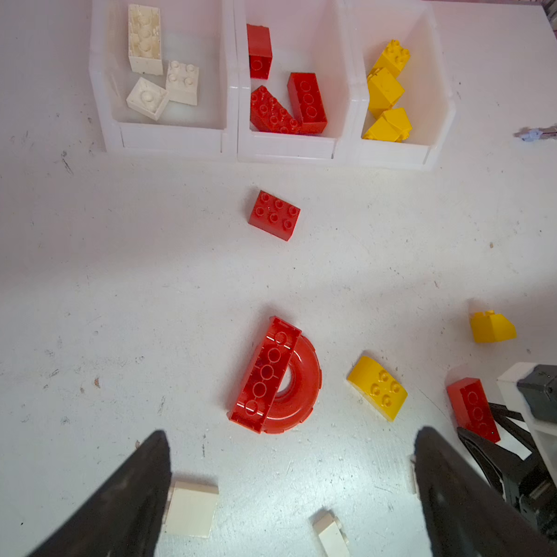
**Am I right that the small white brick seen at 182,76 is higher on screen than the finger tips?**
Yes.

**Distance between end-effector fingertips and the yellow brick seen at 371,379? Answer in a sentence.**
The gap from the gripper tips to the yellow brick seen at 371,379 is around 0.248 m.

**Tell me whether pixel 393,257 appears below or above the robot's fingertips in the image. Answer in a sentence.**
In the image, pixel 393,257 is above the robot's fingertips.

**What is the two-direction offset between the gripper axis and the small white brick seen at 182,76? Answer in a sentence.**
The in-plane displacement from the gripper axis to the small white brick seen at 182,76 amounts to 0.113 m to the left and 0.114 m up.

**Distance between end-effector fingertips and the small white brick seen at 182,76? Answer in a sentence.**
The gap from the gripper tips to the small white brick seen at 182,76 is around 0.365 m.

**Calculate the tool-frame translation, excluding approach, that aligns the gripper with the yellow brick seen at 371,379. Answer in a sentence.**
To line the gripper up with the yellow brick seen at 371,379 in its own frame, it should move 0.086 m to the right and 0.149 m down.

